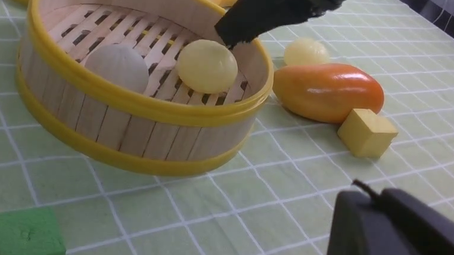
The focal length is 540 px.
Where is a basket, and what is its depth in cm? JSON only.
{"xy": [170, 131], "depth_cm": 38.4}
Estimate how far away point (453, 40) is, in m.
0.98
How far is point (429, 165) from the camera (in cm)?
56.5
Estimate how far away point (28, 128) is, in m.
0.40
